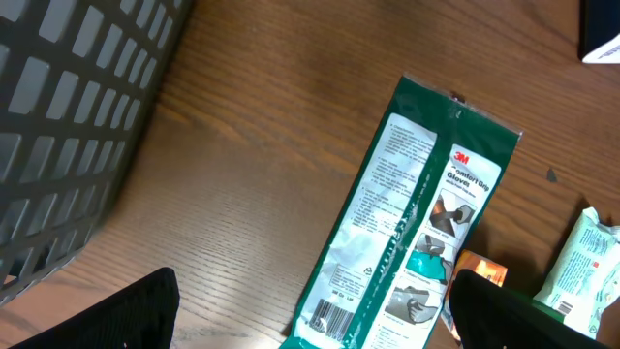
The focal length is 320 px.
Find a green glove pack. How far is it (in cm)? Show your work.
Pixel: (440, 150)
Endpoints: (341, 210), (455, 262)
Span in pixels = √((455 − 341)² + (262 − 210)²) = 125 px
Real span ≈ 12.5 cm
Distance from the camera = focal length × real span / span in pixels = 320 × 12.5 / 125 = 32.0 cm
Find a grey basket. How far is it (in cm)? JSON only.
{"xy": [87, 47], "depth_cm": 16.8}
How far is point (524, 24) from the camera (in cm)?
32.5
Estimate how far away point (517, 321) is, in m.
0.07
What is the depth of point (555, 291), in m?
0.31
